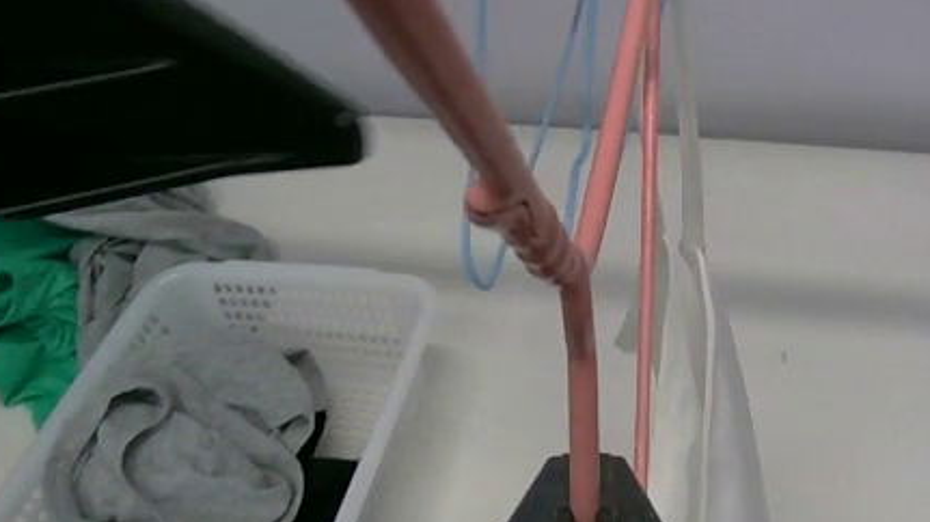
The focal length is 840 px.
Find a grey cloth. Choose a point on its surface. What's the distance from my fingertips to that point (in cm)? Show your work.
Where the fingertips would meet: pixel (585, 470), depth ≈ 14.9 cm
Grey cloth: pixel (175, 473), depth ≈ 56.4 cm
Forward = object depth - fingertip depth = 56.4 - 14.9 = 41.5 cm
Right of the fingertips ≈ -28.0 cm
Down from the fingertips ≈ 5.1 cm
Straight-line distance = √(forward² + right² + down²) = √(41.5² + (-28.0)² + 5.1²) = 50.3 cm
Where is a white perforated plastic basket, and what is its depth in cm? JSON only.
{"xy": [363, 322], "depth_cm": 69.9}
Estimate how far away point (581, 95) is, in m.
0.923
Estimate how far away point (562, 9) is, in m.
0.855
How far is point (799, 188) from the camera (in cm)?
84.0
